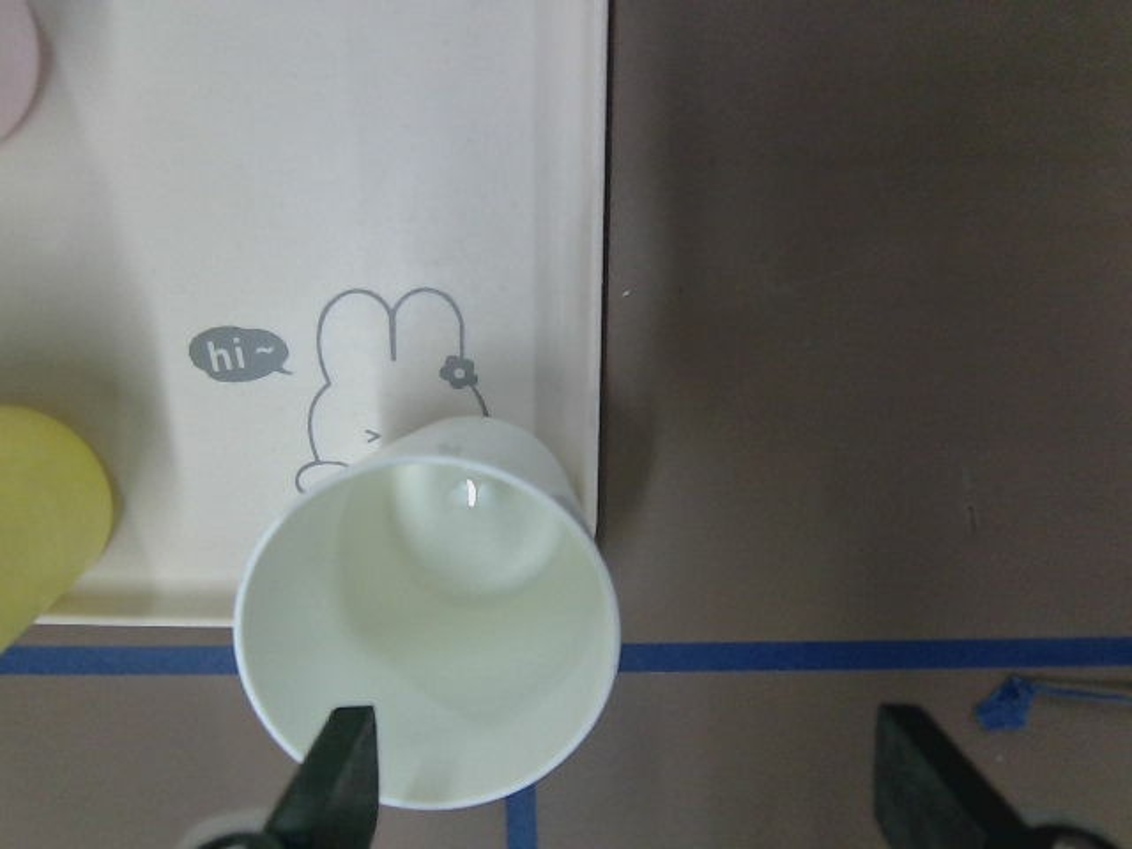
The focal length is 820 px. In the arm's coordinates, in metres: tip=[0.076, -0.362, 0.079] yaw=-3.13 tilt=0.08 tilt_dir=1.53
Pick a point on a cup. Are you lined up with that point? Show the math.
Cup: pixel (434, 591)
Spot straight below the gripper: (614, 558)
Gap right in the picture ≈ -0.055 m
Gap up in the picture ≈ -0.007 m
Picture right, in the arm's axes = (cos(yaw), sin(yaw)) = (cos(-3.13), sin(-3.13)) = (-1.000, -0.012)
Picture up, in the arm's axes = (-sin(yaw), cos(yaw)) = (0.012, -1.000)
Move = gap right × picture right + gap up × picture up = -0.055 × (-1.000, -0.012) + (-0.007) × (0.012, -1.000) = (0.055, 0.008) m
New position = tip + move = (0.076, -0.362) + (0.055, 0.008) = (0.131, -0.354) m
Distance to move = √(0.055² + 0.008²) = 0.056 m
Lined up (within 0.02 m)? 0.056 ≥ 0.02, so no
